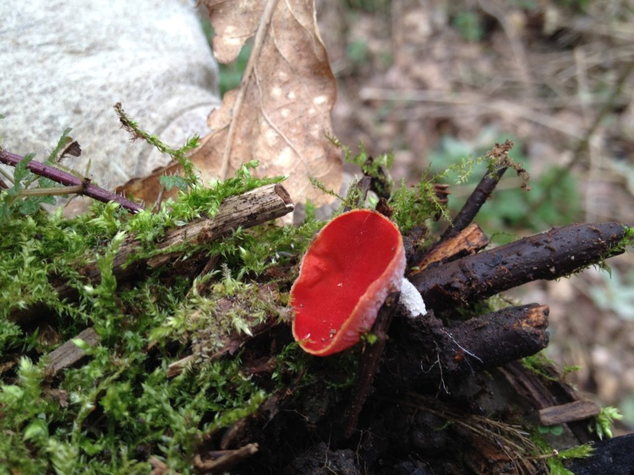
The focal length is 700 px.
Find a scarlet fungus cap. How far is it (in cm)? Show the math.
Pixel: (346, 281)
Endpoints: (308, 351), (381, 214)
Apparent size = √((381 - 308)² + (351 - 214)²) = 155 px
Real size ≈ 3.5 cm
Depth = focal length · real size / apparent size = 700 · 3.5 / 155 = 15.8 cm
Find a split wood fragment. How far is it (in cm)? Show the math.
Pixel: (462, 344)
Endpoints: (384, 362), (547, 325)
Apparent size = √((547 - 384)² + (362 - 325)²) = 167 px
Real size ≈ 3.7 cm
Depth = focal length · real size / apparent size = 700 · 3.7 / 167 = 15.5 cm
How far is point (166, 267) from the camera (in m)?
0.16
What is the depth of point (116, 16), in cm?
22.1
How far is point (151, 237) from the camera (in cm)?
15.6
